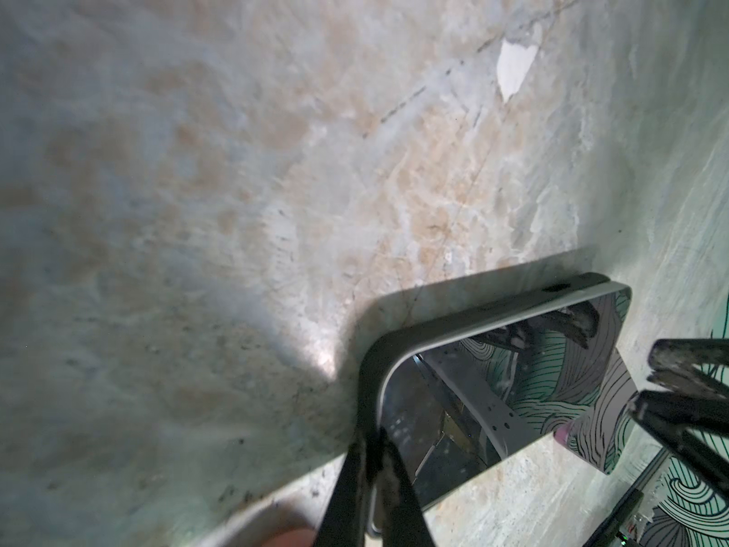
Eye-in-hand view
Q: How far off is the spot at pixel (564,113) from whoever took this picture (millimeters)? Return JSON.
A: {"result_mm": 117}
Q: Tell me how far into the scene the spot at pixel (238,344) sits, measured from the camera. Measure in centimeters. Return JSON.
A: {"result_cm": 7.2}
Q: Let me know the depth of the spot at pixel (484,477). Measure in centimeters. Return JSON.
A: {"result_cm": 15.8}
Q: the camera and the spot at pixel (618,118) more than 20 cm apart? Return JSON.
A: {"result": false}
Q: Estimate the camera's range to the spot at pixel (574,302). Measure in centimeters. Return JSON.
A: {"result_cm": 12.4}
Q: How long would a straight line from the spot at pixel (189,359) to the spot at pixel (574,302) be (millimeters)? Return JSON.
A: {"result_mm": 137}
